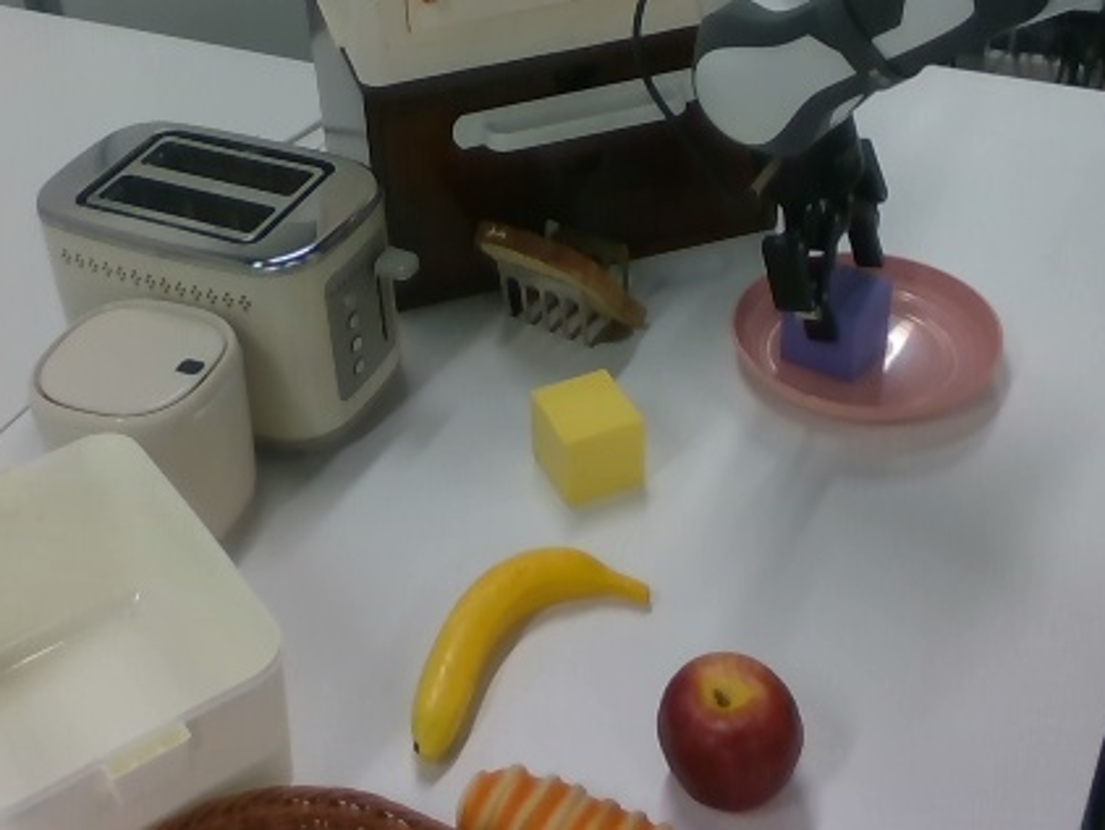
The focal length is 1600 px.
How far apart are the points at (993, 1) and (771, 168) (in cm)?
33.1
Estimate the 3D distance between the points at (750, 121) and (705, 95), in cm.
3.4
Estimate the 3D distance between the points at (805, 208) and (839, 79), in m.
0.242
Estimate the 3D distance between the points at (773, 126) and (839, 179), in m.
0.188
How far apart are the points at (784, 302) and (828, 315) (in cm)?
4.0
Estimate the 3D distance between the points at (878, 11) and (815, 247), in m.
0.331
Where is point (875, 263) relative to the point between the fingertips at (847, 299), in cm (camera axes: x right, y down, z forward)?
2.8, -2.7, 2.2
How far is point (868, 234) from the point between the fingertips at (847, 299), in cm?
5.3
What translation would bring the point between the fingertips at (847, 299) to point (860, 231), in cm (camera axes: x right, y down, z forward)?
1.3, -5.1, 1.2
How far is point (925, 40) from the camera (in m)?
0.846
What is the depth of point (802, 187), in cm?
111.8
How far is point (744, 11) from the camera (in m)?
0.951
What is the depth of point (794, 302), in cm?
113.9
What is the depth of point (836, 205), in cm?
115.9
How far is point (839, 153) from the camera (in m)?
1.109
